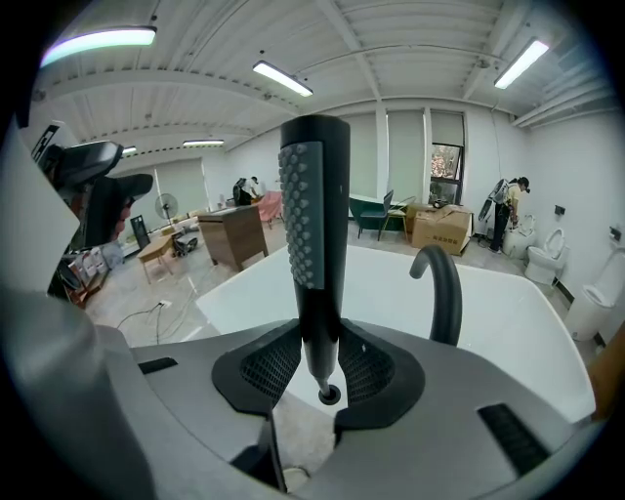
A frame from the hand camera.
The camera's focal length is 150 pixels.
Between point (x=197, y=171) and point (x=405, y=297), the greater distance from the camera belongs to point (x=197, y=171).
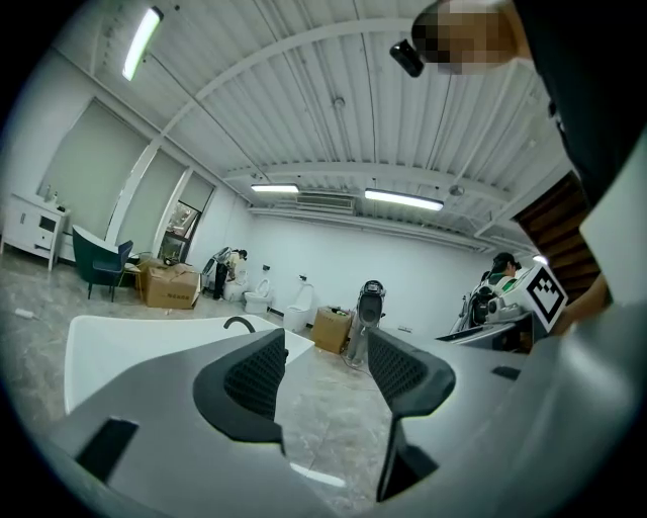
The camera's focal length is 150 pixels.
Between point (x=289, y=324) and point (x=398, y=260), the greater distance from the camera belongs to point (x=398, y=260).
